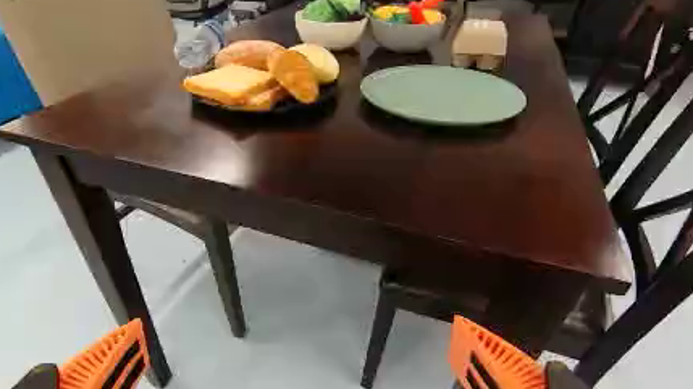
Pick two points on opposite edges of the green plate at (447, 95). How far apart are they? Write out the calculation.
Physical size ≈ 25.5 cm
Opposite edges: (364, 95), (524, 95)
Apparent size = 524 − 364 = 160 px
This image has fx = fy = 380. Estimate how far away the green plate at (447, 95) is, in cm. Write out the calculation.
Distance = focal length × physical size ÷ apparent size = 380 × 25.5 ÷ 160 = 60.6 cm
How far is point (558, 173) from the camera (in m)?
0.45
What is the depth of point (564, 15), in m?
2.96
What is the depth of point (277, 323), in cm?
112.9
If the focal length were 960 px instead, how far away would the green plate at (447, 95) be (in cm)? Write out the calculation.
Distance = focal length × physical size ÷ apparent size = 960 × 25.5 ÷ 160 = 153.0 cm
